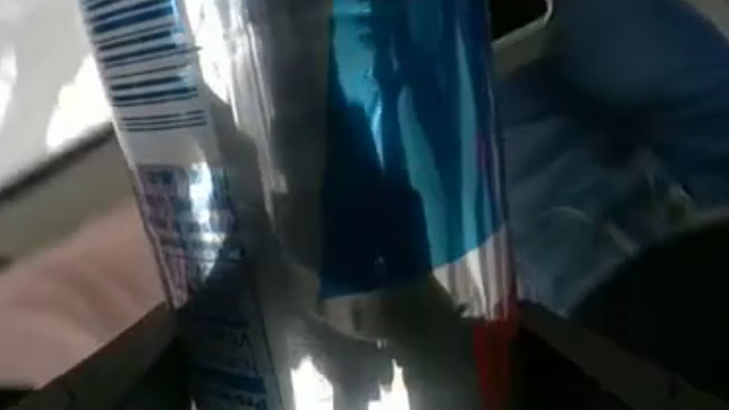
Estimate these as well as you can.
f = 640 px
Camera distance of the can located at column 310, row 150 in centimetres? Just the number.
7
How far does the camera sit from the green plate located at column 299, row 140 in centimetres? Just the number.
No green plate visible.
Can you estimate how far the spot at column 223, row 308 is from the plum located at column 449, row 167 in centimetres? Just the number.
Plum not visible.
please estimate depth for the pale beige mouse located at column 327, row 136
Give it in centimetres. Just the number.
Pale beige mouse not visible.
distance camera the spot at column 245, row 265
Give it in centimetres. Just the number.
7
